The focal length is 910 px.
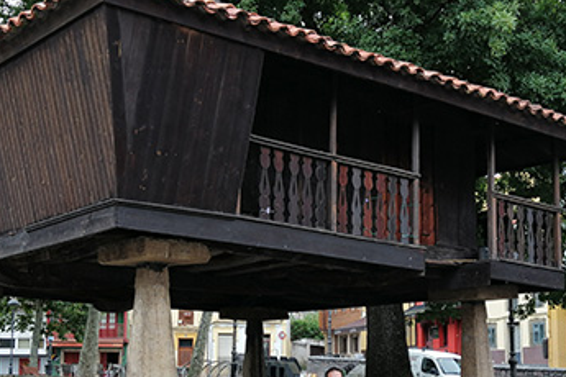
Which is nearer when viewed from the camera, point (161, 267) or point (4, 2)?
point (161, 267)

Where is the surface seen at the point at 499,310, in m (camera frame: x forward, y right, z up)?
(49.97, 11.93, -6.73)

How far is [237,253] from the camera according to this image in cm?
1052

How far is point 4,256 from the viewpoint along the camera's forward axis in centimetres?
1096

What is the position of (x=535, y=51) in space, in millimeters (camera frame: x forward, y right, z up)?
(15719, 4336, 2348)

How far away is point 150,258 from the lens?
9732 mm

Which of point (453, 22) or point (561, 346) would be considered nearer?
point (453, 22)

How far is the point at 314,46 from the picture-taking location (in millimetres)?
10419

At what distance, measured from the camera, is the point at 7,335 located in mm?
64680

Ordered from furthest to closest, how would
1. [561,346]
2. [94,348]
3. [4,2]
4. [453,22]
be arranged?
[561,346] > [94,348] > [4,2] > [453,22]

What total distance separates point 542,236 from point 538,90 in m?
2.89

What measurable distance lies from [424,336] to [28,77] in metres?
50.7

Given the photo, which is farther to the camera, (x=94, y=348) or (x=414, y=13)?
(x=94, y=348)

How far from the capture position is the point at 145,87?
9.28 metres

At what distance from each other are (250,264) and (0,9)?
11.2 metres

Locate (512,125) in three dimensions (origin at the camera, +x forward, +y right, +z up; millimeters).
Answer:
(13065, 3285, 902)

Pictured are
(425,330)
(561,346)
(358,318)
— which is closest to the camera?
(561,346)

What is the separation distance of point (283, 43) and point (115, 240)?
2.86m

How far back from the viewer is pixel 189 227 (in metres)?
9.72

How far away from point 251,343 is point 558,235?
5.28 meters

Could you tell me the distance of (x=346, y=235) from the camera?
1090cm

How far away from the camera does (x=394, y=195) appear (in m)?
11.6

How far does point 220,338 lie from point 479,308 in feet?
181
